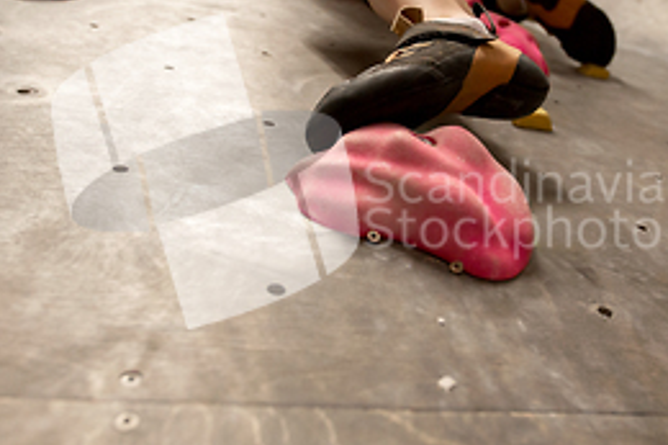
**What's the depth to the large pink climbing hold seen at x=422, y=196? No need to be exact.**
77 cm

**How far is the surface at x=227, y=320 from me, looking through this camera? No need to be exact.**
64 cm

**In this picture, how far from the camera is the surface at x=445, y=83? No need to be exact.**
87 cm

